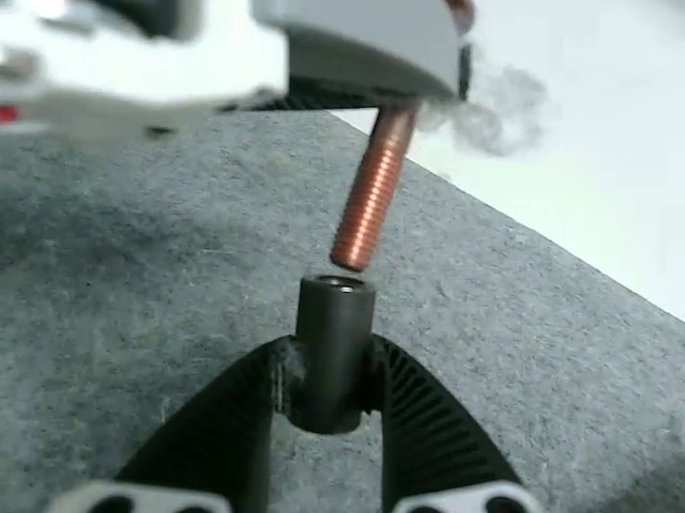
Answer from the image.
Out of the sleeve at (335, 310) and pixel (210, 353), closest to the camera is the sleeve at (335, 310).
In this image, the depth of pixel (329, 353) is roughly 11 cm.
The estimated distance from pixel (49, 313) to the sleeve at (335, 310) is 18 cm.
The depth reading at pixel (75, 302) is 24 cm.
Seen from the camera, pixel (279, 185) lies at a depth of 38 cm.
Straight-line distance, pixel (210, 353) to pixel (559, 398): 21 cm.
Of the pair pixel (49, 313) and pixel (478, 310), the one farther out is pixel (478, 310).
